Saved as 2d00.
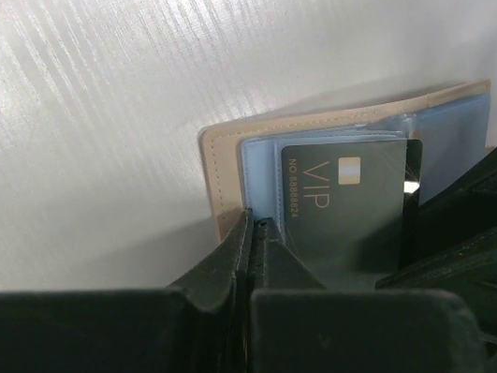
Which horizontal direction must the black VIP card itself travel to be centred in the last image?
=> left
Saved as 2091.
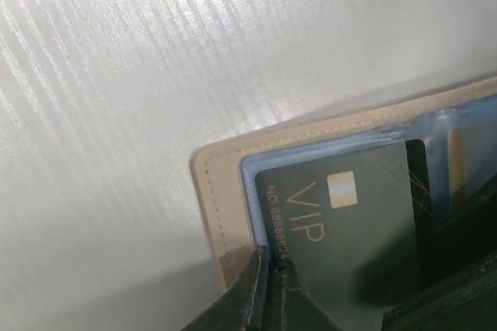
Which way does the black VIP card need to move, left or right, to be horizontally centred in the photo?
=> left
